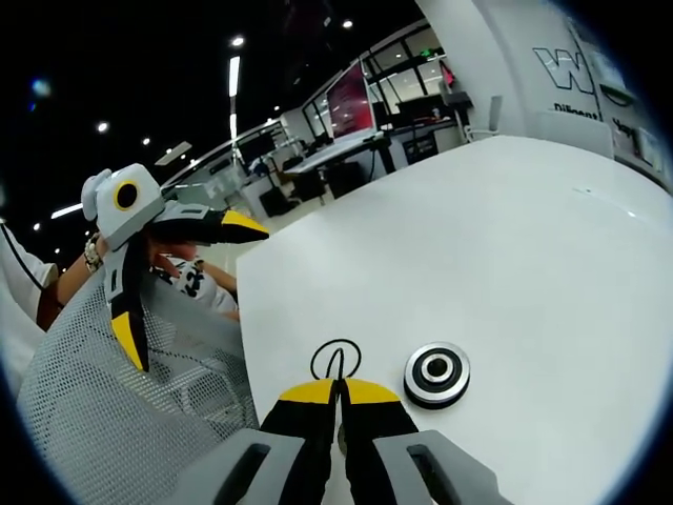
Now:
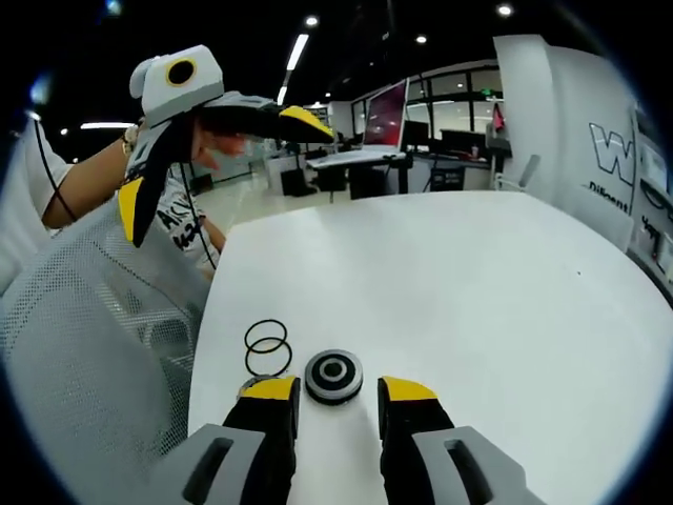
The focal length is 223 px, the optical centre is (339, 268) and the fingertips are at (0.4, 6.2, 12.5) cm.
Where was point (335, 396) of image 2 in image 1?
[439, 398]
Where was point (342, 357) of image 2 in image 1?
[442, 350]
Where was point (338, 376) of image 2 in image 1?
[443, 374]
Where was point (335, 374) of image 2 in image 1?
[441, 372]
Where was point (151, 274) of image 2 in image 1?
[167, 338]
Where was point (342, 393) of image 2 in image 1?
[449, 395]
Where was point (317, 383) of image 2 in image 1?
[418, 386]
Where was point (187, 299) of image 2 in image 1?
[214, 348]
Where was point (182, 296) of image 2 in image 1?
[207, 347]
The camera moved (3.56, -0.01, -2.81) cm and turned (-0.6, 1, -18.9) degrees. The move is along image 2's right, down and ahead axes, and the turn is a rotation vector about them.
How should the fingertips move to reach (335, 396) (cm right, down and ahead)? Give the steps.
Match in image 1: (439, 398)
Lens distortion: too large to triangulate
Estimated depth ≈ 13.1 cm
Right of the camera ≈ -0.2 cm
Down from the camera ≈ 8.5 cm
From the fingertips = (right, down, depth) - fingertips = (-0.2, 8.5, 13.1) - (0.4, 6.2, 12.5) = (-0.6, 2.3, 0.6) cm
Is that point where the fingertips would close? no
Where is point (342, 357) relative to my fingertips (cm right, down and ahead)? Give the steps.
Match in image 1: (442, 350)
Lens distortion: too large to triangulate
Estimated depth ≈ 15.4 cm
Right of the camera ≈ 0.2 cm
Down from the camera ≈ 6.5 cm
From the fingertips = (right, down, depth) - fingertips = (0.2, 6.5, 15.4) - (0.4, 6.2, 12.5) = (-0.2, 0.3, 2.9) cm
Is that point where the fingertips would close? no
